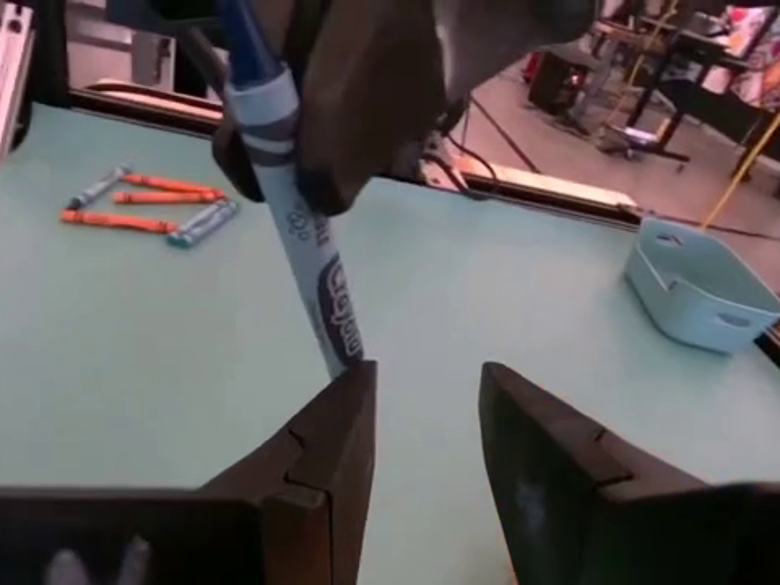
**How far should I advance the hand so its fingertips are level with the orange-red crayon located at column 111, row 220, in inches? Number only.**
12.3

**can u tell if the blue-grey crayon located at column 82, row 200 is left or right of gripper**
left

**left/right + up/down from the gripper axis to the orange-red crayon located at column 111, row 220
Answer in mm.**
215 to the left; 35 down

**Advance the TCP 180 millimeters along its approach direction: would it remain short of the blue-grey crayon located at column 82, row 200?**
yes

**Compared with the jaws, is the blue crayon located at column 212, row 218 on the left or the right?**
left

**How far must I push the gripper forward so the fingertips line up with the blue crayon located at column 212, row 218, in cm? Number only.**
35.1

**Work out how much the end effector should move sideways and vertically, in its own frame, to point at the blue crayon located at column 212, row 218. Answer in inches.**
5.8 to the left; 1.7 down

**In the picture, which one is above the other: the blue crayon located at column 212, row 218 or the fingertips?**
the blue crayon located at column 212, row 218

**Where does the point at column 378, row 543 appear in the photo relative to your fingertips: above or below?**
below

